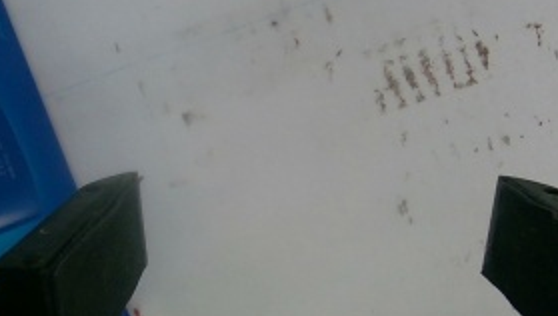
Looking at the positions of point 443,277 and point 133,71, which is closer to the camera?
point 133,71

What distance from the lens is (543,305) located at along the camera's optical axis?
0.080 m

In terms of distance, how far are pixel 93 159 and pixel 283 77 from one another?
127mm

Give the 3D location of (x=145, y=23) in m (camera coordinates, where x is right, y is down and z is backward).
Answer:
(-0.079, -0.079, -0.254)

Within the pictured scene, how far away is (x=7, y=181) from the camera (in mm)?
202

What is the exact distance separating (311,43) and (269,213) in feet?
0.350

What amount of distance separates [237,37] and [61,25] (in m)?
0.104

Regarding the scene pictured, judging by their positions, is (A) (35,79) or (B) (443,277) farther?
(B) (443,277)

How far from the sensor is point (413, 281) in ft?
0.926

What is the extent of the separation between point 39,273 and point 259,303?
0.236 meters

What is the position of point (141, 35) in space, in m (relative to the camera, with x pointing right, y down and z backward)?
(-0.081, -0.072, -0.255)

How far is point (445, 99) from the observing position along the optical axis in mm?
265

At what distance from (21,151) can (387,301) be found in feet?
0.771

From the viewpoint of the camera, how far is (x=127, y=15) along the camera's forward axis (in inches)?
9.98

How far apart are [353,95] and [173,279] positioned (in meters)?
0.163

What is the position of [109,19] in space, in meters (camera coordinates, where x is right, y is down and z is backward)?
(-0.100, -0.082, -0.254)

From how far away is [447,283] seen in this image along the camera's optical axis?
28.3 centimetres

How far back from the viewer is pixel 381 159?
0.270 metres

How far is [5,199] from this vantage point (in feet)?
0.647

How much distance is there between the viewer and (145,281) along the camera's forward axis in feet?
0.913
